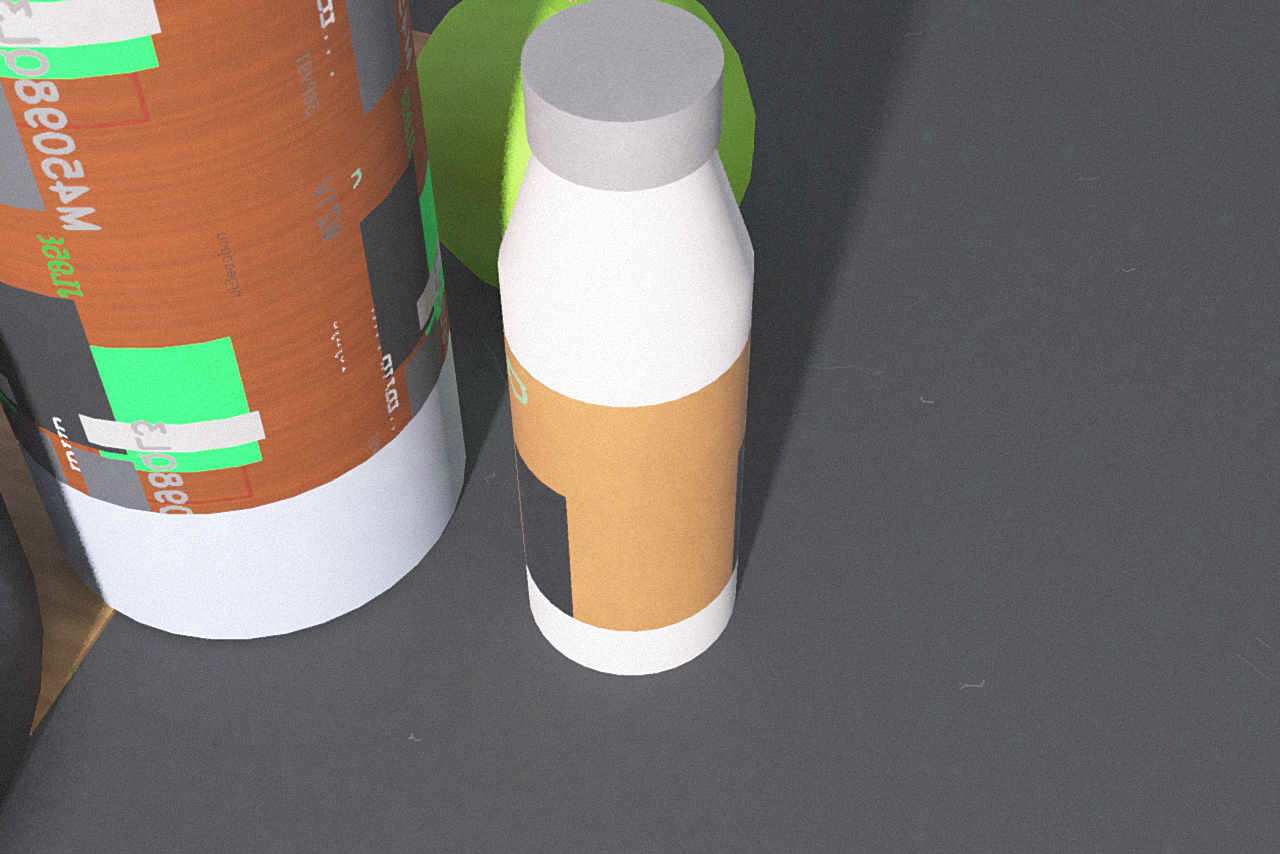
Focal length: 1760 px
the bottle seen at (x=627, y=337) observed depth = 10.8 inches.
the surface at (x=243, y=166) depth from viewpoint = 10.5 inches.
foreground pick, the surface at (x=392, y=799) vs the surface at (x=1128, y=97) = The surface at (x=392, y=799).
